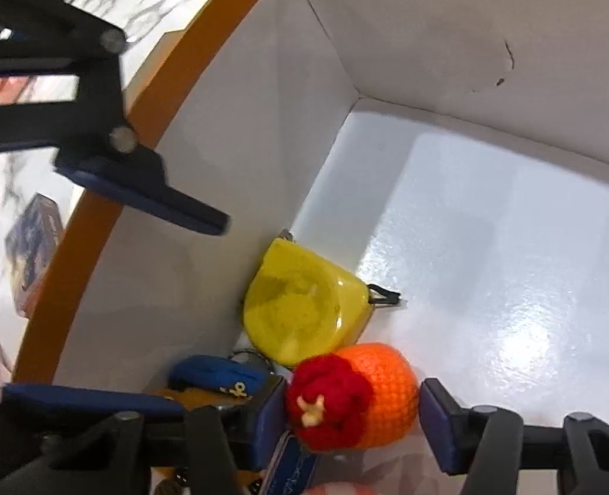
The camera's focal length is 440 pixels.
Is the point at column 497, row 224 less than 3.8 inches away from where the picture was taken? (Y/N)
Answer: N
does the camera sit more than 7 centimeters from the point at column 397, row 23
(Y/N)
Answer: Y
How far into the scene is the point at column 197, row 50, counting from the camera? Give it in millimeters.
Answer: About 133 millimeters.
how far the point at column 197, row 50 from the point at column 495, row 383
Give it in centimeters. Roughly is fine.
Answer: That's roughly 16 centimeters.
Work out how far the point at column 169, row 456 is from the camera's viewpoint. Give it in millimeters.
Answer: It's 84 millimeters away.
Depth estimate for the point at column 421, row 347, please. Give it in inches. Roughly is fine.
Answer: 7 inches or so.
